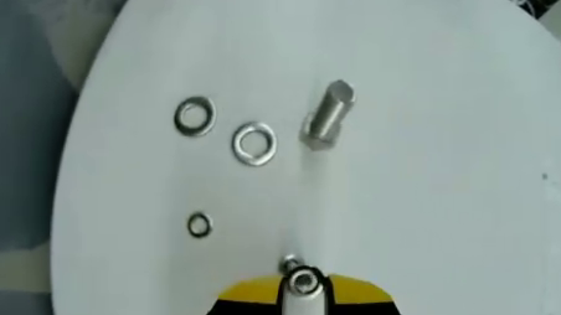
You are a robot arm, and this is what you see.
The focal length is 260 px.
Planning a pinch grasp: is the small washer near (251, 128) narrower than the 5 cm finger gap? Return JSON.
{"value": true}
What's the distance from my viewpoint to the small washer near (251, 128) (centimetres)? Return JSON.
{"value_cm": 20.7}
